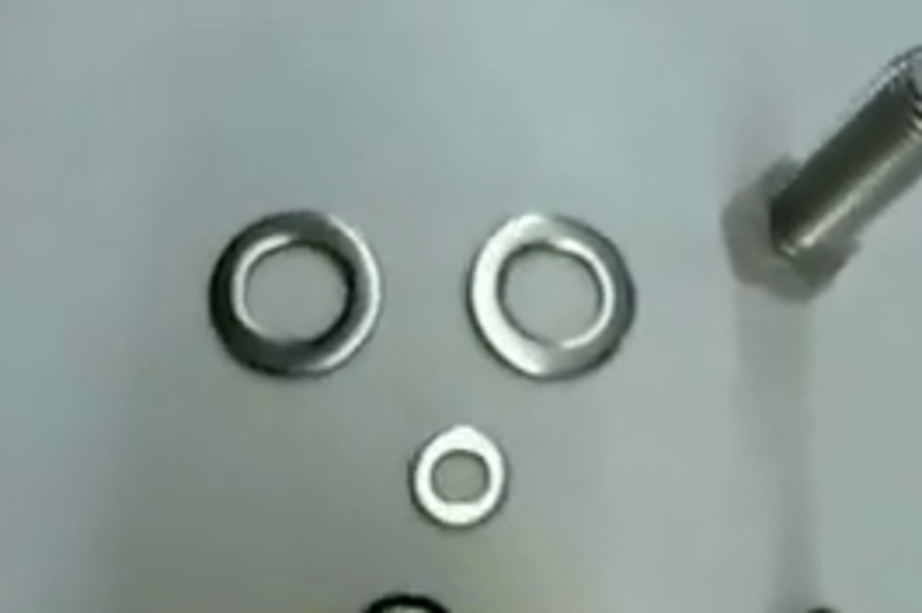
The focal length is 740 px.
Left or right: which way does the small washer travel to reach the large bolt in this shot?
Right
Does the width of the small washer exceed 0.7 cm? Answer yes or no.
Yes
To get to the large bolt, does the small washer need to travel up or down in the frame?
Up
